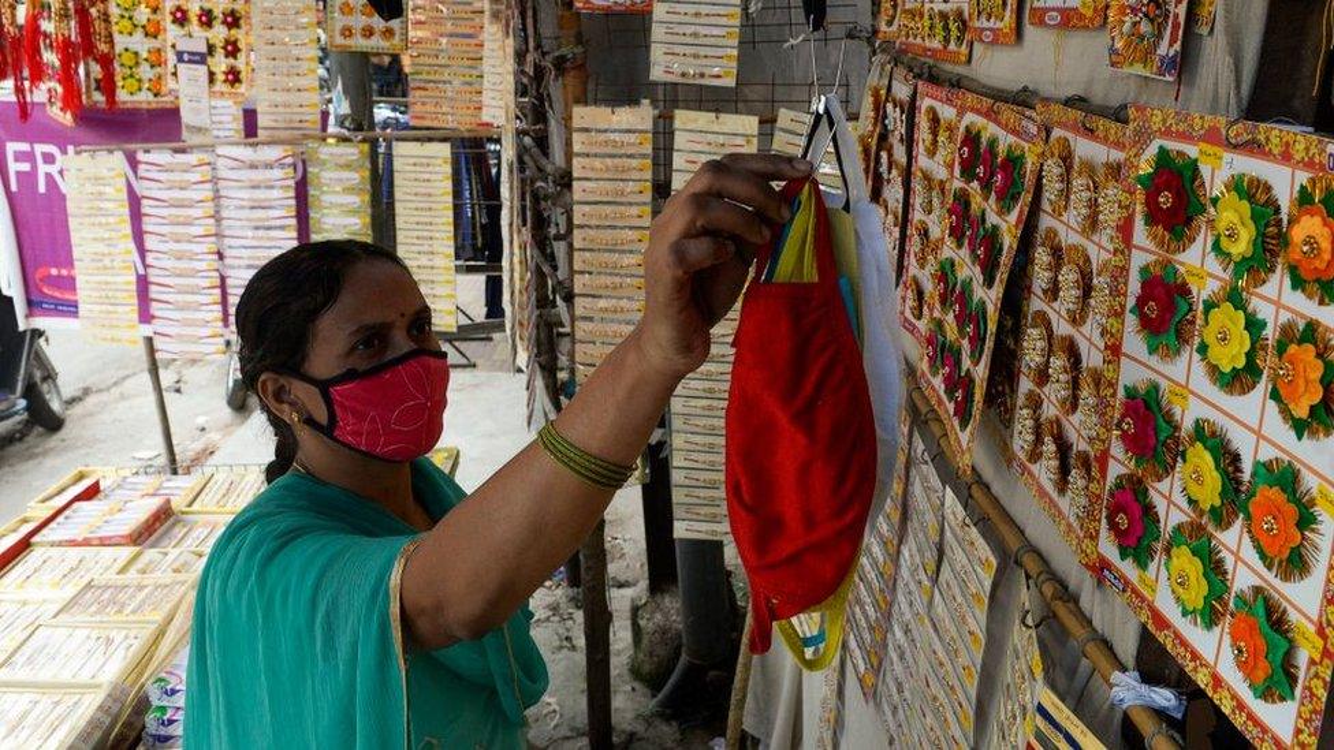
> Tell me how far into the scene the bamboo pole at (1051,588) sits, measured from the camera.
130.8 cm from the camera.
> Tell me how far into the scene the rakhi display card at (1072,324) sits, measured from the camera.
127.6 cm from the camera.
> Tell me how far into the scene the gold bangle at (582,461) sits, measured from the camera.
117.3 cm from the camera.
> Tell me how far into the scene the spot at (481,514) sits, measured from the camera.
118.9 cm from the camera.
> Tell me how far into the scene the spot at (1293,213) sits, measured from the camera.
96.7 cm from the camera.
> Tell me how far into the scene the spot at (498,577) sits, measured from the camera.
118.5 cm from the camera.
